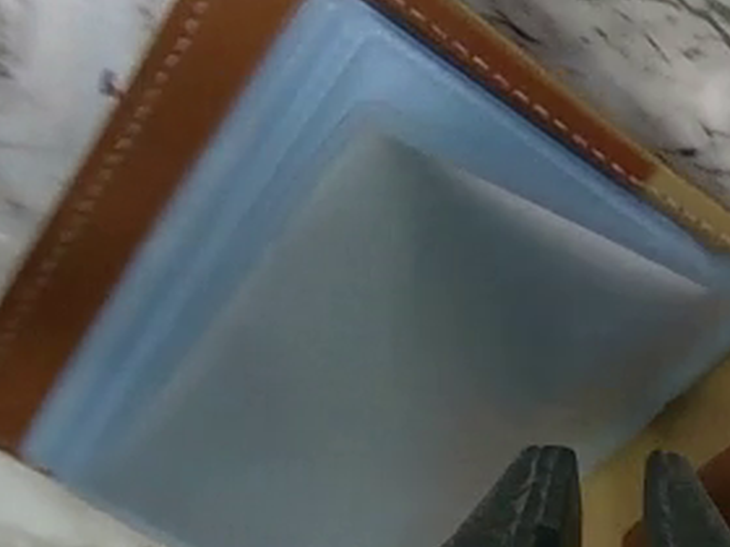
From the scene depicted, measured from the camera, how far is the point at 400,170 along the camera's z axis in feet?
0.47

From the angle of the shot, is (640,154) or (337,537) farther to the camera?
(337,537)

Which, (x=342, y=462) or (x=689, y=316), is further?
(x=342, y=462)

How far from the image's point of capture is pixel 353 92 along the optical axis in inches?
5.58

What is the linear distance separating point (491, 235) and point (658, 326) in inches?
0.98

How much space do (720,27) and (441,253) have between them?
46 mm

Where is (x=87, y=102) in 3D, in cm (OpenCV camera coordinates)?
(-4.0, -2.6, 18.9)

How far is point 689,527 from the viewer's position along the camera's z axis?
0.11 meters

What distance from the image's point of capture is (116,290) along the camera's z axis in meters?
0.17

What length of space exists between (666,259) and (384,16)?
0.147 ft

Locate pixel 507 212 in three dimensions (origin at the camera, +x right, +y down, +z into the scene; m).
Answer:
(0.018, -0.008, 0.142)

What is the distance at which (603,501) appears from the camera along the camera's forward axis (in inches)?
6.01

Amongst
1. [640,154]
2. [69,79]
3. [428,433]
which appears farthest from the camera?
[69,79]

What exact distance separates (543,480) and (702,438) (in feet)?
0.08

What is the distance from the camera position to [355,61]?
0.458ft

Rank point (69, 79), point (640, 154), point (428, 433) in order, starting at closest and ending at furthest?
point (640, 154) < point (428, 433) < point (69, 79)

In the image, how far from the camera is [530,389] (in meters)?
0.15

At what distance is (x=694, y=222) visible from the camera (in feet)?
0.46

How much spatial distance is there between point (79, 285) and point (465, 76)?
0.06 m

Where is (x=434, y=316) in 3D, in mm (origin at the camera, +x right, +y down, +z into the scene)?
(10, 6, 152)

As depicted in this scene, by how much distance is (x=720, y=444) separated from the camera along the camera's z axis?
134mm

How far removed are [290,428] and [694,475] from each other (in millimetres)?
63
